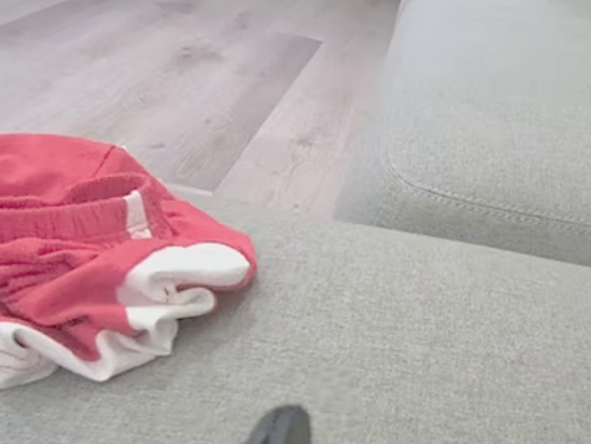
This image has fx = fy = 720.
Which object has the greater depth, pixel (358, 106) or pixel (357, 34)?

pixel (357, 34)

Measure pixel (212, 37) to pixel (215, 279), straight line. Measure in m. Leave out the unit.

2.08

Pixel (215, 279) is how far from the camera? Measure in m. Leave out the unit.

0.31

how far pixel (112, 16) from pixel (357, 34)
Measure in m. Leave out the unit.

0.79

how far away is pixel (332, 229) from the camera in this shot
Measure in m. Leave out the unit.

0.45

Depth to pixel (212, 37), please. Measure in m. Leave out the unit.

2.31

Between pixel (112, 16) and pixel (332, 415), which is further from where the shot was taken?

pixel (112, 16)

